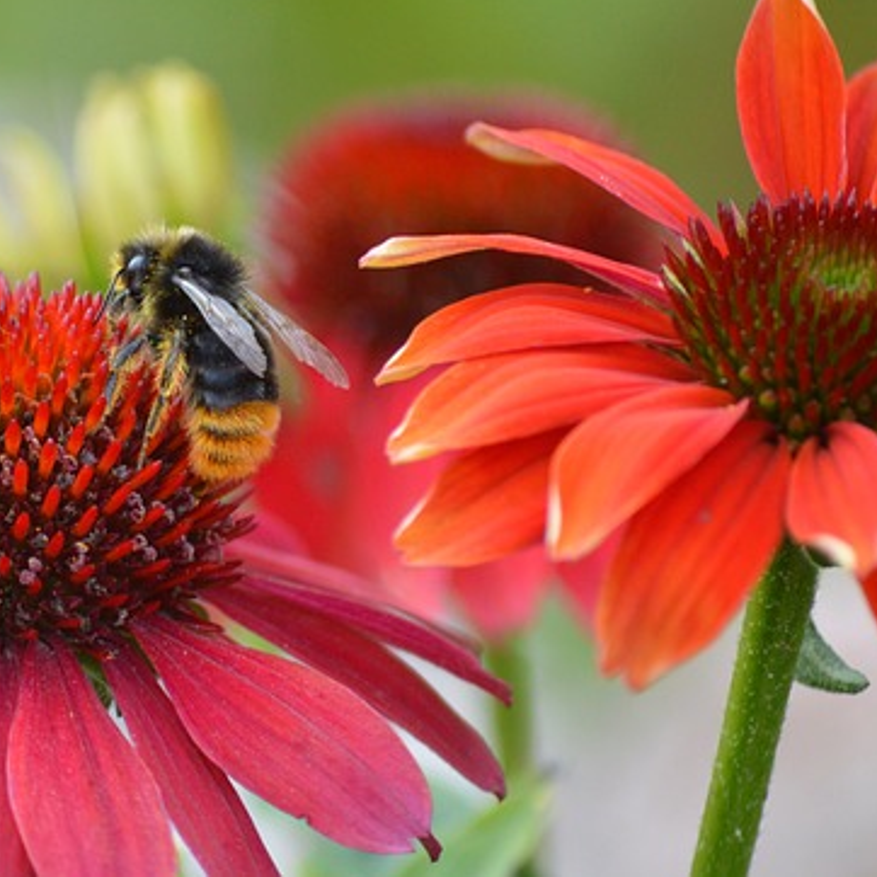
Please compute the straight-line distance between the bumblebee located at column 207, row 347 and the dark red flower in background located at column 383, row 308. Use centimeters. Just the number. 7.1
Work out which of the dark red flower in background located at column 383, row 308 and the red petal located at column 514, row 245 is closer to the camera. red petal
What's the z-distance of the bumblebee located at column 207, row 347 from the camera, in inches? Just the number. 8.6
